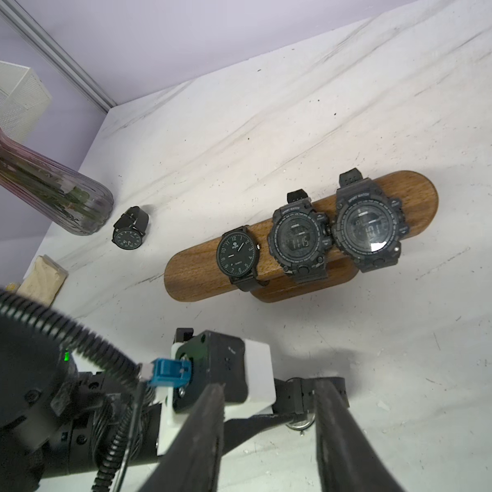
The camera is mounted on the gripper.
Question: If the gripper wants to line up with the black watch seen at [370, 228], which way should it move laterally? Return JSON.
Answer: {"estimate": "right"}

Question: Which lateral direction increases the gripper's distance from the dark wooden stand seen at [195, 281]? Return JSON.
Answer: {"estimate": "right"}

